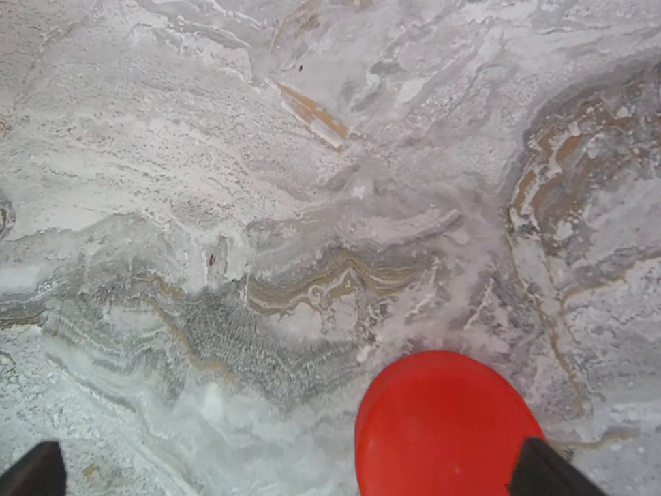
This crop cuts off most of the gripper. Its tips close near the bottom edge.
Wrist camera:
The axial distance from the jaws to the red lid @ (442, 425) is 4.9 cm.
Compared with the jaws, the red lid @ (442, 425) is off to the right.
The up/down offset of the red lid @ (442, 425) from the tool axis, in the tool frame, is 4.7 cm down.
